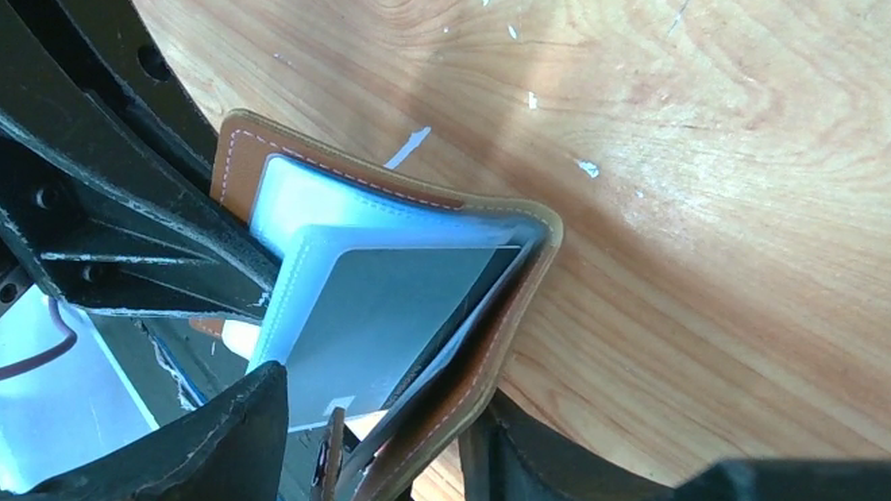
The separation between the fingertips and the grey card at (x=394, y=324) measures 0.02 m.
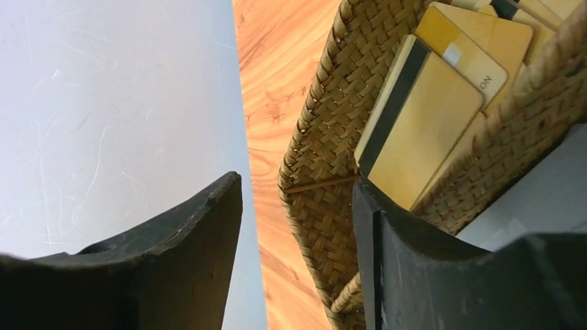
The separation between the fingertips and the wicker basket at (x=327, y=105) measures 0.05 m.
